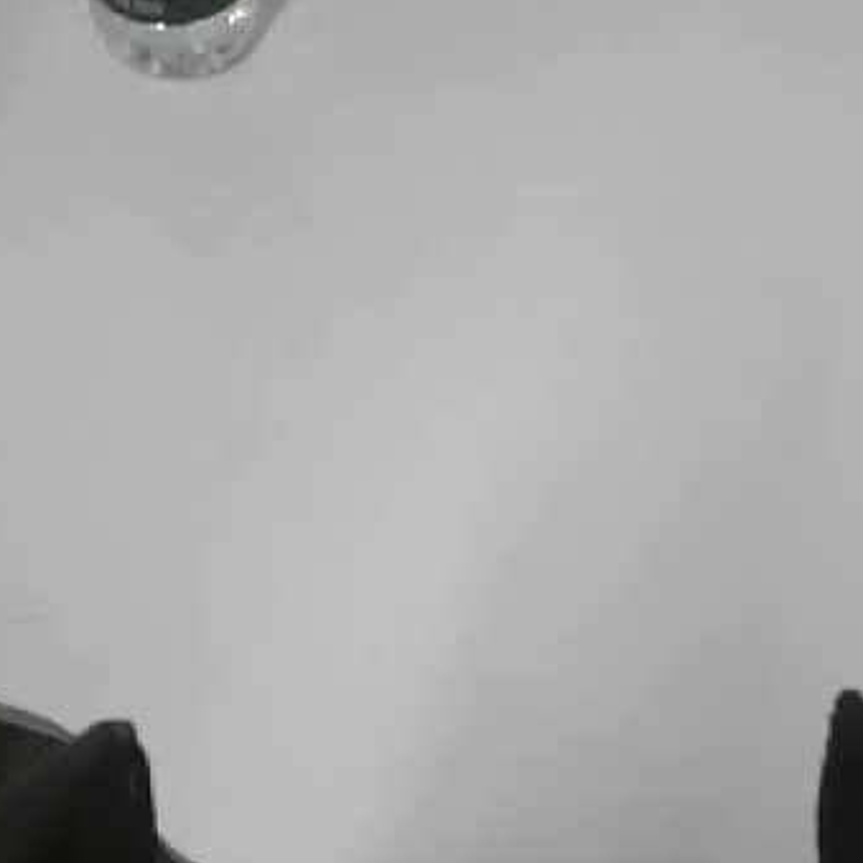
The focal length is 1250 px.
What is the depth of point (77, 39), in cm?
46.0
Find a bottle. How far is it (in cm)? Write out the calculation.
Location: (176, 24)
Edges: (98, 25), (258, 25)
Size in the image = 258 - 98 = 160 px
Physical size: about 5.6 cm
Distance from the camera = focal length * physical size / size in the image = 1250 * 5.6 / 160 = 43.8 cm
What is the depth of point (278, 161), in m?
0.442
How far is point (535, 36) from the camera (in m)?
0.487
